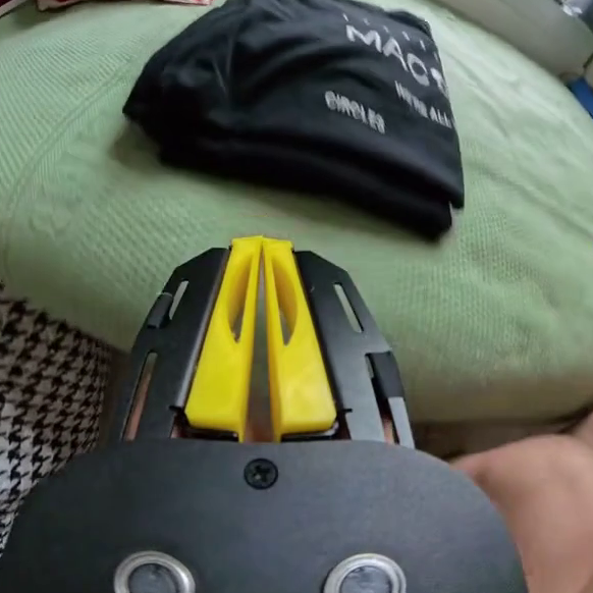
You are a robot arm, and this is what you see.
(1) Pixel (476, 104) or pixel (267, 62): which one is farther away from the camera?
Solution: pixel (476, 104)
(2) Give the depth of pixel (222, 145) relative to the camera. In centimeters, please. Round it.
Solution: about 21 centimeters
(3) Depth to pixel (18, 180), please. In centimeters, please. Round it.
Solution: about 17 centimeters
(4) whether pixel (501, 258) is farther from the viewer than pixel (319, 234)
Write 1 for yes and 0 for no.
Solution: 1
